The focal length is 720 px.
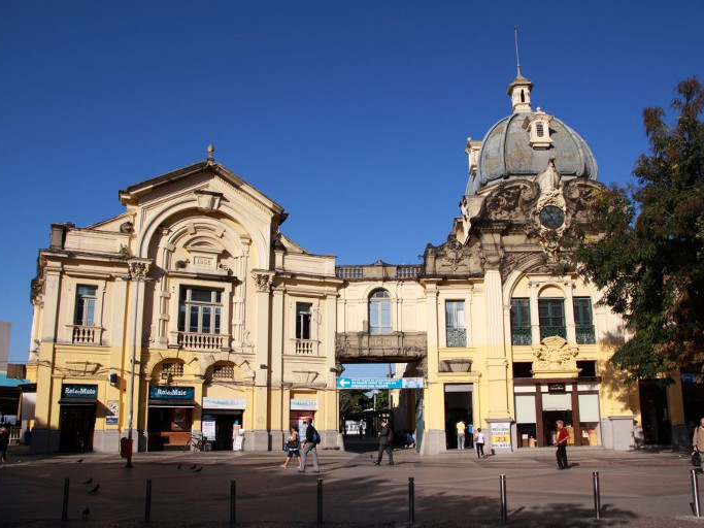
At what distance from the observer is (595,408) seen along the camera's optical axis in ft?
112

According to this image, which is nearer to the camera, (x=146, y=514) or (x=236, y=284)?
(x=146, y=514)

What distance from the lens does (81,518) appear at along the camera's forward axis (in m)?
13.2

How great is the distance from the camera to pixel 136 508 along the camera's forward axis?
569 inches

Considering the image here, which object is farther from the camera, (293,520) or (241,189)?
(241,189)

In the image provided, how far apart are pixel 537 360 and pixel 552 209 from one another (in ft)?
24.7

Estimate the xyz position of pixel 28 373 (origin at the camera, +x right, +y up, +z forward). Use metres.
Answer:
(-15.12, -5.13, 33.99)

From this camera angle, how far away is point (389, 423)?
27.1m

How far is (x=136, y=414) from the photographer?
102 ft

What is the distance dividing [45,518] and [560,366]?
26.0 m

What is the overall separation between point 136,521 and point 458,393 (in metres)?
24.8

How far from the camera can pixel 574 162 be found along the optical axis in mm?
39831

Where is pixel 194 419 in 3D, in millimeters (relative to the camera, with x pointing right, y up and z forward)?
(-7043, -6931, 32361)

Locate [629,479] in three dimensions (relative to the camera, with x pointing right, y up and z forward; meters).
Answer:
(7.67, -5.95, 19.81)

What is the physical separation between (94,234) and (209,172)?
6.02 meters

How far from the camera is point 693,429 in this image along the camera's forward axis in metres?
33.7

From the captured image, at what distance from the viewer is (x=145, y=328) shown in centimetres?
3221

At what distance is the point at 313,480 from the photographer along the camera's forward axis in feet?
65.5

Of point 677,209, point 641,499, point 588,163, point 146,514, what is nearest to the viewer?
point 146,514

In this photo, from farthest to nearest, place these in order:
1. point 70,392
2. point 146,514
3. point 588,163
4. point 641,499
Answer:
1. point 588,163
2. point 70,392
3. point 641,499
4. point 146,514

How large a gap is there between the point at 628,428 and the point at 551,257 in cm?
873

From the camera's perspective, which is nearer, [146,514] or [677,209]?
[146,514]

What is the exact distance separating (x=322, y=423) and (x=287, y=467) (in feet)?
33.8
